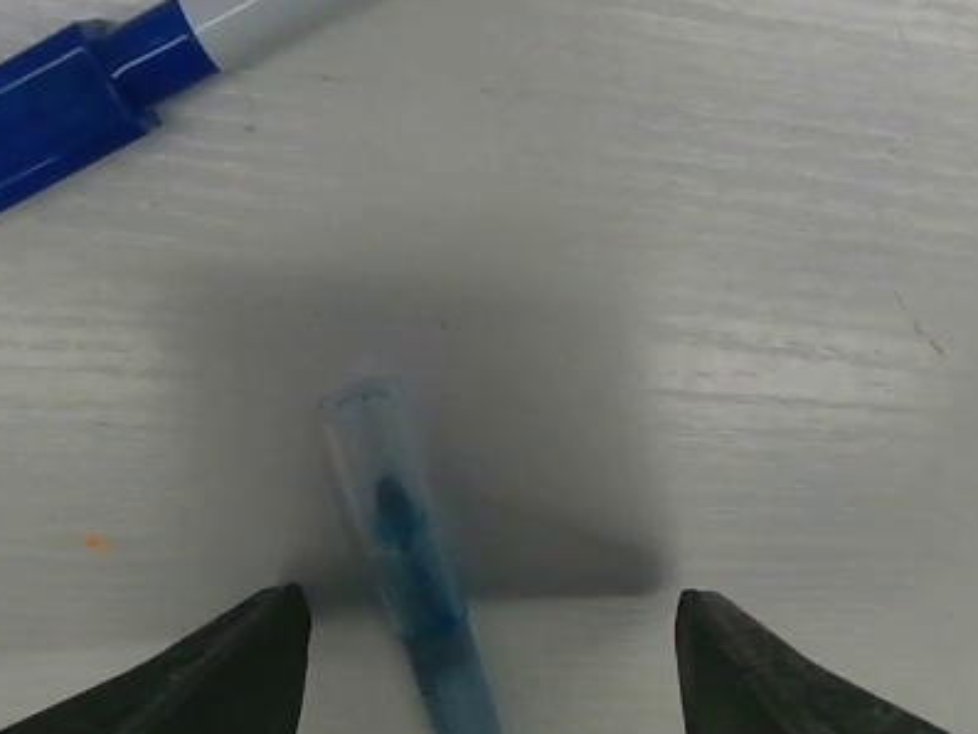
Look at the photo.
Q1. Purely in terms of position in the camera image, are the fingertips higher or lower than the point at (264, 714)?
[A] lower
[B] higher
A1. [B] higher

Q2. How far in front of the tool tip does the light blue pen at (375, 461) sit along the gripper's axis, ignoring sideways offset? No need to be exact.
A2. 1 cm.

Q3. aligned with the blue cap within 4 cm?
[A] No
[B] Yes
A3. [A] No

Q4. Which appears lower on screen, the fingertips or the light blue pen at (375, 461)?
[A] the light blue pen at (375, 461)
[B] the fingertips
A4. [B] the fingertips

